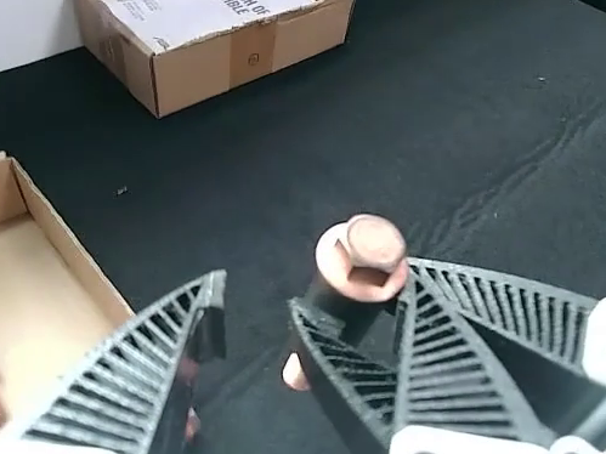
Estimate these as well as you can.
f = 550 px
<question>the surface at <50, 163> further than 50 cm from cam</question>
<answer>no</answer>
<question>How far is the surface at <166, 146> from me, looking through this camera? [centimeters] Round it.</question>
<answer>~37 cm</answer>
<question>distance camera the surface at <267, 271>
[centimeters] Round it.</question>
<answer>~31 cm</answer>
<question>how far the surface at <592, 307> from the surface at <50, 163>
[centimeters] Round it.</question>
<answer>~32 cm</answer>
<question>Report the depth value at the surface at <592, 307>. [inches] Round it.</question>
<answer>~5 in</answer>
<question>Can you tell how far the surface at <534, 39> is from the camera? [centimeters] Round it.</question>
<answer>~50 cm</answer>
